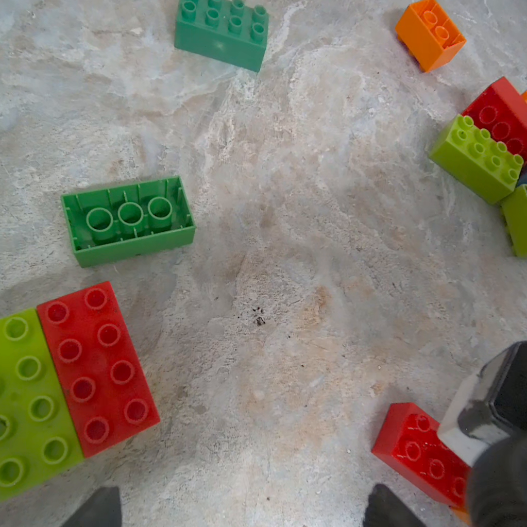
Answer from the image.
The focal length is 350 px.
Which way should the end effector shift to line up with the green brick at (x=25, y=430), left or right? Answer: left
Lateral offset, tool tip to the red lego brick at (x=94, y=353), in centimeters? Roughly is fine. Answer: 6 centimeters left
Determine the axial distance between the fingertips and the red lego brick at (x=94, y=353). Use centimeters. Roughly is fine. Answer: about 6 centimeters
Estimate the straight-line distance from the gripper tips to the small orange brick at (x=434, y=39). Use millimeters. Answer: about 338 millimeters
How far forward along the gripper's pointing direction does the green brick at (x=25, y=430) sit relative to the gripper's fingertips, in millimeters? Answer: about 34 millimeters
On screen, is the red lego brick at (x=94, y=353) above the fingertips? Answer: yes
